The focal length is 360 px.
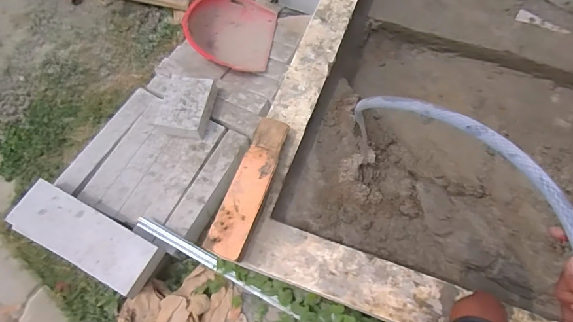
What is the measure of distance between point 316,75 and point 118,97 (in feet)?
3.830

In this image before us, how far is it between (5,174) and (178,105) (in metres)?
1.056

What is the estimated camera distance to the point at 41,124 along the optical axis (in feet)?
6.286

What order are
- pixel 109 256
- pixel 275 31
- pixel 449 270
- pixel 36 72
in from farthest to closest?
1. pixel 36 72
2. pixel 275 31
3. pixel 109 256
4. pixel 449 270

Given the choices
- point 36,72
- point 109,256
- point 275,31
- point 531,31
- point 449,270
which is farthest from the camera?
point 36,72

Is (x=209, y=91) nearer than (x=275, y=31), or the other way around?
(x=209, y=91)

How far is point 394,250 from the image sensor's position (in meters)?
1.198

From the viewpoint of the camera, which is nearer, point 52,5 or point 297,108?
point 297,108

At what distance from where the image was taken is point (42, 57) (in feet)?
6.727

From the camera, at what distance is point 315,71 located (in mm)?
1357

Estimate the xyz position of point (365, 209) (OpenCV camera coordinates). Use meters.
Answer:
(0.269, 0.165, 1.232)

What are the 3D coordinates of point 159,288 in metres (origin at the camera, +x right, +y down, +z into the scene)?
(-0.491, 0.495, 1.418)

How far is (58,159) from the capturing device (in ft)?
5.992

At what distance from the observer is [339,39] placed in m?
1.410

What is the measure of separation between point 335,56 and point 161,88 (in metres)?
0.863

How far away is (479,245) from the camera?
1.183 m

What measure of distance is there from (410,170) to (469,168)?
267mm

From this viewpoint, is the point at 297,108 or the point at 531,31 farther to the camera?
the point at 531,31

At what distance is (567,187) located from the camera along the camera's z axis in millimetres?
1263

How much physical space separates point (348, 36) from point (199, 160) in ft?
2.782

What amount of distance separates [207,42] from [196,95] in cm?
38.4

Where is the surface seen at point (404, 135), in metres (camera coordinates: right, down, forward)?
(0.466, -0.102, 1.434)

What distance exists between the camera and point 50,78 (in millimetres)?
1998
